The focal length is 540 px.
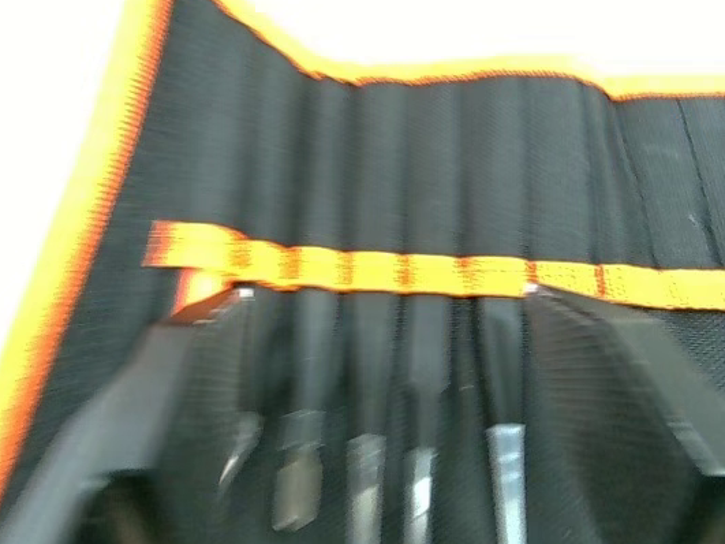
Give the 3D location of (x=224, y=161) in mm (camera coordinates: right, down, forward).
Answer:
(-38, -30, 147)

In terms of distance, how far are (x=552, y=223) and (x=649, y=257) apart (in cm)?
2.8

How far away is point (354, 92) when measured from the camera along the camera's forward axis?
16.6cm

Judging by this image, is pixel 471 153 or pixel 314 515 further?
pixel 471 153

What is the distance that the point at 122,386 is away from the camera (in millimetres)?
68

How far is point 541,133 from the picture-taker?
0.512 feet

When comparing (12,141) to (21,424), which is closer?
(21,424)

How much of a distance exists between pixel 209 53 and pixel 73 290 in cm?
7.8

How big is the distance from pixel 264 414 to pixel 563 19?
141mm

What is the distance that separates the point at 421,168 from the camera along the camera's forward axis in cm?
15.9

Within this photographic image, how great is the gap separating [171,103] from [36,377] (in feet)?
0.259

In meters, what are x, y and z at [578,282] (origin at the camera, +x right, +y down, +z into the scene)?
(0.055, 0.003, 0.140)

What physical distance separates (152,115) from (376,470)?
109 mm

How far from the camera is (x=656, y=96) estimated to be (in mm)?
154

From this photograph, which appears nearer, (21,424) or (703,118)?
(21,424)

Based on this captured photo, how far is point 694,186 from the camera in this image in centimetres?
14.6

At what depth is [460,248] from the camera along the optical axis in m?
0.147

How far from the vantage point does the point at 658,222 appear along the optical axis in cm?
15.3

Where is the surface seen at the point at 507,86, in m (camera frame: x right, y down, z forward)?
(0.041, -0.053, 0.153)

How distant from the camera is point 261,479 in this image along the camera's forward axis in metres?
0.124
